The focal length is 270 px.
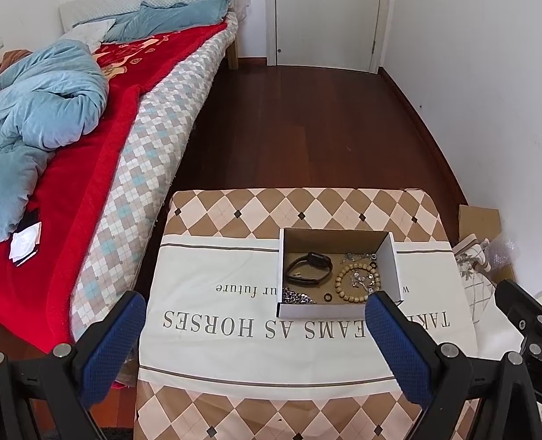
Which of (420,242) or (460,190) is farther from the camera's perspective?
(460,190)

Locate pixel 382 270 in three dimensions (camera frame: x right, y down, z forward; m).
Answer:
(0.187, 0.084, 0.419)

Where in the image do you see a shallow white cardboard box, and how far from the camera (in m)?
[391, 268], 0.386 m

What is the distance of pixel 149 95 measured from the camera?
2.401 ft

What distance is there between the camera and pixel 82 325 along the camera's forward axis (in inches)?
13.83

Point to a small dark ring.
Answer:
(326, 297)

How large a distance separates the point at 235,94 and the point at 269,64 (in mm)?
571

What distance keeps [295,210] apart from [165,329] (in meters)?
0.317

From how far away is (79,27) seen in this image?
1296mm

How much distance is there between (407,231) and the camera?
0.490 meters

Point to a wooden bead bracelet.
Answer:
(354, 283)

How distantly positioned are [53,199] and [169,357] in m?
0.429

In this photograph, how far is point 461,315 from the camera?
38.2cm

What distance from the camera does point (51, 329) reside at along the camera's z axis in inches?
12.81

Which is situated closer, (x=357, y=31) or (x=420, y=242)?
(x=420, y=242)

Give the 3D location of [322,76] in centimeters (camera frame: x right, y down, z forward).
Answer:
(40.8, -109.1, 184.1)

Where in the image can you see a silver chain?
(296, 297)

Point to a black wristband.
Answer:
[307, 268]

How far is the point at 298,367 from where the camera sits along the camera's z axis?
0.349 meters

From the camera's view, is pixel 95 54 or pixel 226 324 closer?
pixel 226 324

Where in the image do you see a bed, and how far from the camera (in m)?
(84, 162), 0.529 m

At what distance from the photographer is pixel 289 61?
6.288ft

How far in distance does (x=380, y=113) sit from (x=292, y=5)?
1.026 meters
